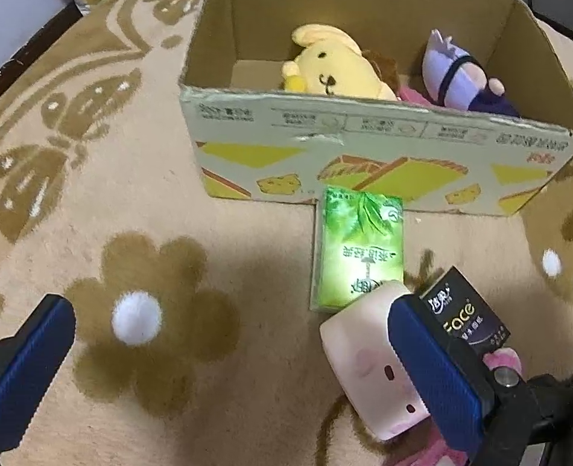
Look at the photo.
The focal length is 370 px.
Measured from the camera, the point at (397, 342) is 111 mm away.
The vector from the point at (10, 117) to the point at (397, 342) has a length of 407 mm.
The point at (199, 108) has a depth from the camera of 168 mm.
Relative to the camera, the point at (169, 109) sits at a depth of 293 mm.
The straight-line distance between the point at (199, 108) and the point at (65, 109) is 232 mm.
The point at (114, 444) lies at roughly 184 mm from the camera.
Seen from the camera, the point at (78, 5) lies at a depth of 917 mm.
